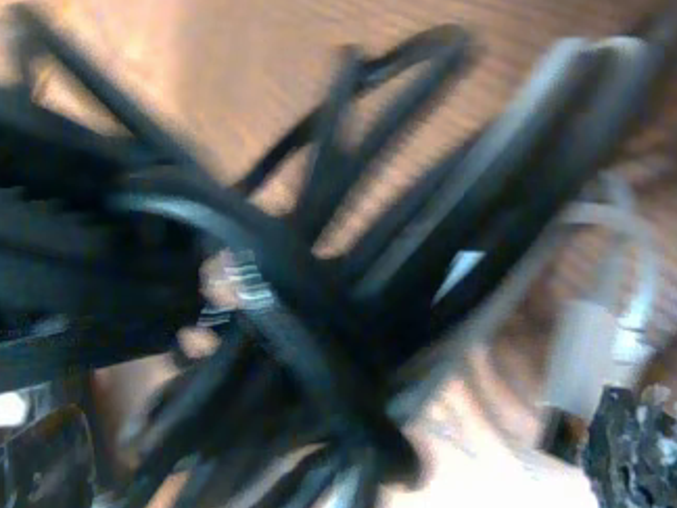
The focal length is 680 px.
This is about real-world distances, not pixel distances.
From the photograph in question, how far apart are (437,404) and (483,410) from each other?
1.7 cm

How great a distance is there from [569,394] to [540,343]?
0.014 metres

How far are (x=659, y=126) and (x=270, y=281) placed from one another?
4.38 inches

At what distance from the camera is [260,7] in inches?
13.19

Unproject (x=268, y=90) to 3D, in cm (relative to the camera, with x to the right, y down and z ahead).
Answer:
(-3.2, -7.6, 31.1)

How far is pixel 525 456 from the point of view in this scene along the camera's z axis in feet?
0.541

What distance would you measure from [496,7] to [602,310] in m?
0.095

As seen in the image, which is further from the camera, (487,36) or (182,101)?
(182,101)

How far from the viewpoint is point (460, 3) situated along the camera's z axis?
0.682 ft

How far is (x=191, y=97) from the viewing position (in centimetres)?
39.7

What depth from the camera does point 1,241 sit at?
0.068m

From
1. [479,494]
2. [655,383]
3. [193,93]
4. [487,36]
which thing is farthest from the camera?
[193,93]

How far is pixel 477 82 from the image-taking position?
0.645 feet

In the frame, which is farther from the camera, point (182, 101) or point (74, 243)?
point (182, 101)

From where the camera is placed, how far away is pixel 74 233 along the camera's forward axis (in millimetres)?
74

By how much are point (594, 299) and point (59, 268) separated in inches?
4.81

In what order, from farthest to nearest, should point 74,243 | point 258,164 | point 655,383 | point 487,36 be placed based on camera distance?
point 258,164, point 487,36, point 655,383, point 74,243

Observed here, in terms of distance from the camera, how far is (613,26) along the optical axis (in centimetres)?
16.1

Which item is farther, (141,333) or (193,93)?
(193,93)

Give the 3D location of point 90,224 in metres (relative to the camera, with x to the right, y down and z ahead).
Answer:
(-0.028, -0.003, 0.077)

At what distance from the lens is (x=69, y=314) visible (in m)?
0.074

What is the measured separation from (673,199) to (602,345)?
0.035 m

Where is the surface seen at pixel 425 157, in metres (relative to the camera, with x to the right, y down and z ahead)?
(0.027, -0.030, 0.212)
